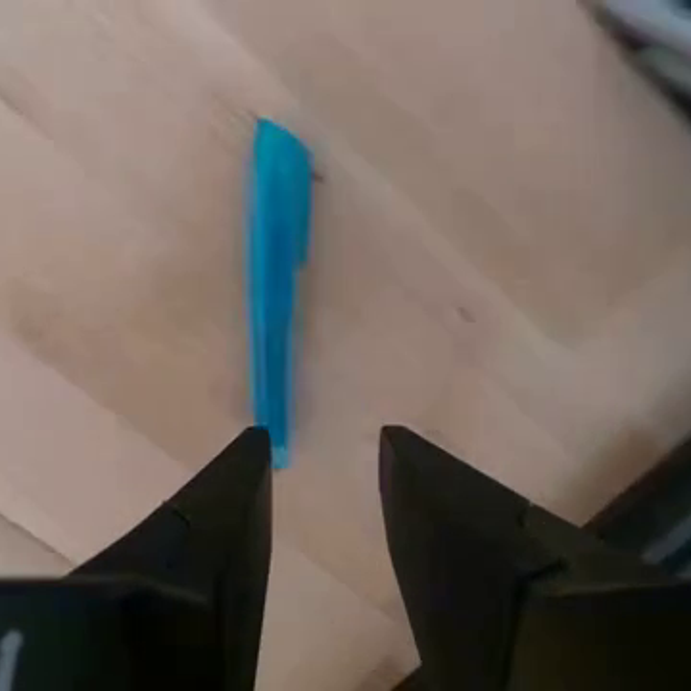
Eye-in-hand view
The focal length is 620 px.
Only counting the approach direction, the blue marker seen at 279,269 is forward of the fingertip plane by 6 centimeters.
